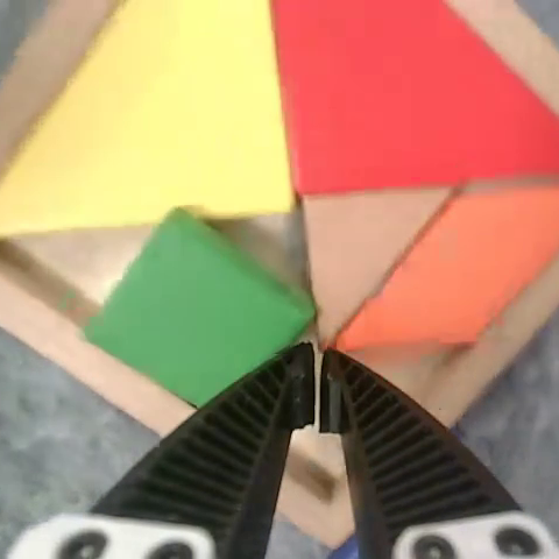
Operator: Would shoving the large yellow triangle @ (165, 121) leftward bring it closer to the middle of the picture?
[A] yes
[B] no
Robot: [B]
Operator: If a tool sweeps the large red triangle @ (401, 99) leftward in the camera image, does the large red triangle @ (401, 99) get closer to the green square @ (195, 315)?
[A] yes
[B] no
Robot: [A]
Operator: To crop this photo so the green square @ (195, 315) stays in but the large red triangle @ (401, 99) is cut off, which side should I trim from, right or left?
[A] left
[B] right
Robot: [B]
